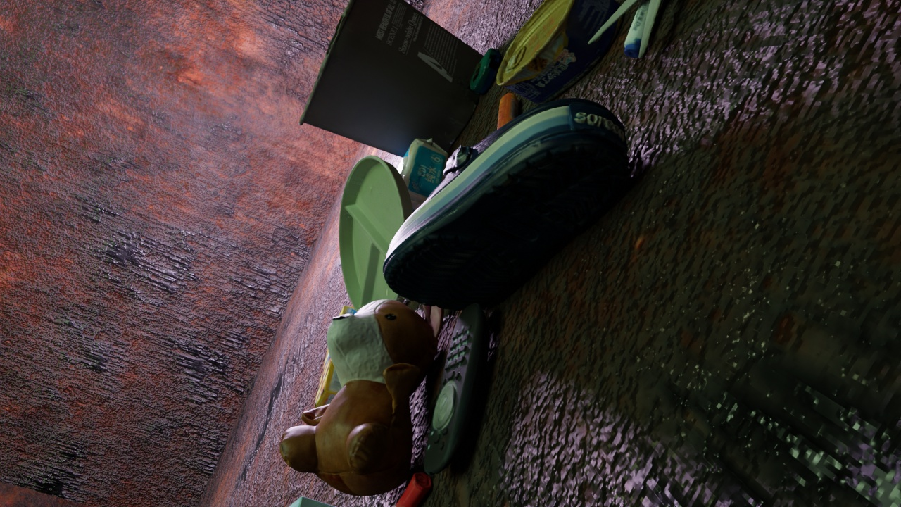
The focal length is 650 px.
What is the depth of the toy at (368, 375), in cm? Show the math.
Endpoints: (407, 305), (330, 486)
Actual span ~ 18.2 cm
Span in pixels = sqrt((407 - 330)**2 + (486 - 305)**2) = 197 px
Distance from the camera = focal length * actual span / span in pixels = 650 * 18.2 / 197 = 60.1 cm
